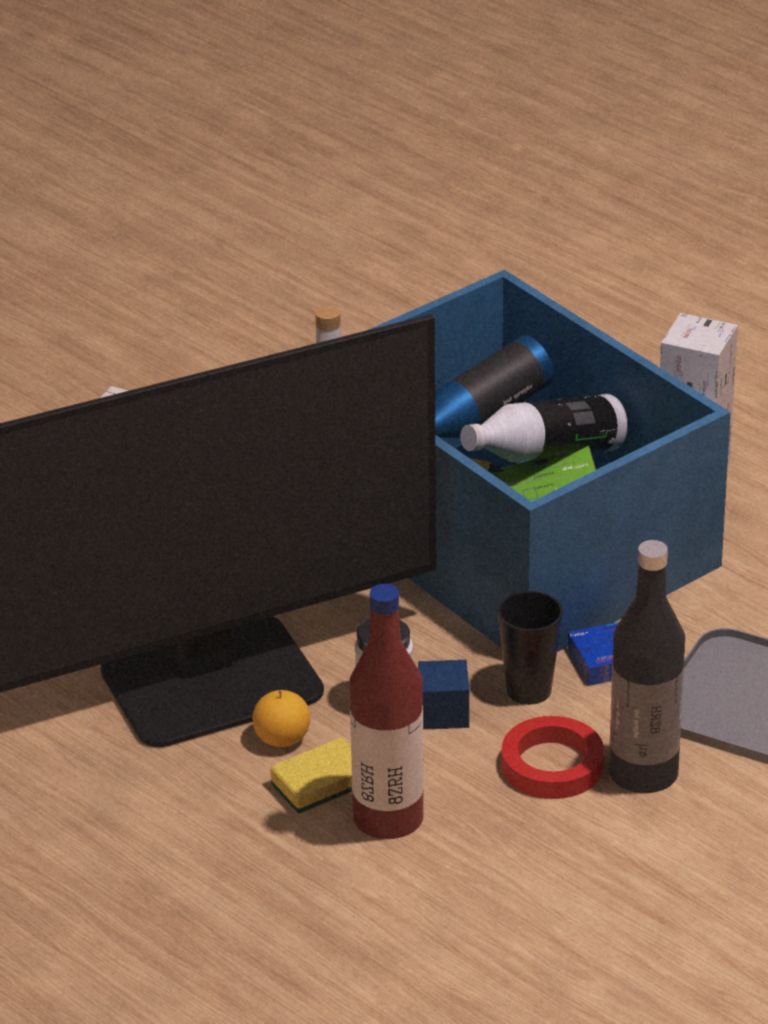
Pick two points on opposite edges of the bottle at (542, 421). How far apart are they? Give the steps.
True span ~ 6.5 cm
Endpoints: (540, 401), (547, 457)
Span in pixels = sqrt((547 - 540)**2 + (457 - 401)**2) = 56 px
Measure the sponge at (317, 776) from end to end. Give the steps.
True span ~ 8.3 cm
Endpoints: (279, 792), (350, 763)
Span in pixels = sqrt((350 - 279)**2 + (792 - 763)**2) = 77 px
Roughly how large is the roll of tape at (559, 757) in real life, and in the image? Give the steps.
True span ~ 11.0 cm
Endpoints: (501, 757), (603, 757)
Span in pixels = 603 - 501 = 102 px
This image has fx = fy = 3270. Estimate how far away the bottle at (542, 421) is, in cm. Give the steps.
Depth = focal length * true span / span in pixels = 3270 * 6.5 / 56 = 379.6 cm
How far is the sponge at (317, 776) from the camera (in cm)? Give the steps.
Depth = focal length * true span / span in pixels = 3270 * 8.3 / 77 = 352.5 cm
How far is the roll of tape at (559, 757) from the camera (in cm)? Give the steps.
Depth = focal length * true span / span in pixels = 3270 * 11.0 / 102 = 352.6 cm
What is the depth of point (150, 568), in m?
3.560
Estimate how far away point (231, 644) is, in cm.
373.2
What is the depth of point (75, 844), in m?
3.475
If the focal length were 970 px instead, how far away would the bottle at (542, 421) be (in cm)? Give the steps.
Depth = focal length * true span / span in pixels = 970 * 6.5 / 56 = 112.6 cm
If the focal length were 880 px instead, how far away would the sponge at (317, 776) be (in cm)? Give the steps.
Depth = focal length * true span / span in pixels = 880 * 8.3 / 77 = 94.9 cm
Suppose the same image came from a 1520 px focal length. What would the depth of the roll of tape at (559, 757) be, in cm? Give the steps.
Depth = focal length * true span / span in pixels = 1520 * 11.0 / 102 = 163.9 cm
